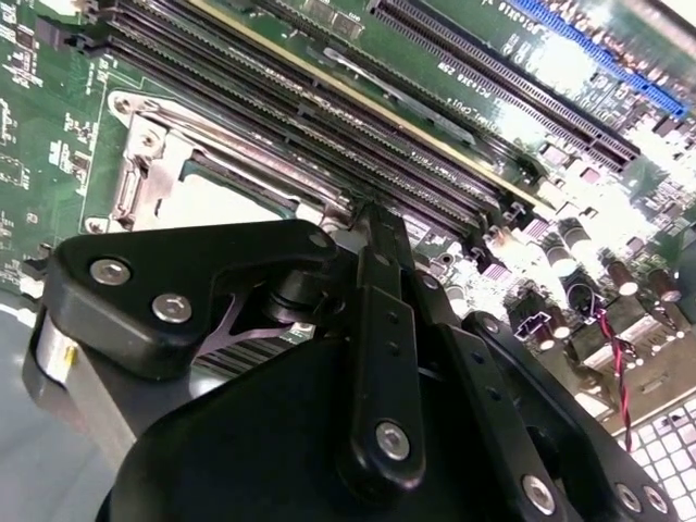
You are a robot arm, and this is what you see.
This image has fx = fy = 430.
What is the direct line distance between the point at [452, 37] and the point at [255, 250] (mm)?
77

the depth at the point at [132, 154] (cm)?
14.8

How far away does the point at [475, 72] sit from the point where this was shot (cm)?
12.0

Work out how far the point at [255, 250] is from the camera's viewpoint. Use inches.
3.9

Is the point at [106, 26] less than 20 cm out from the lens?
yes

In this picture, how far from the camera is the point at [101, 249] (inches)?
3.0

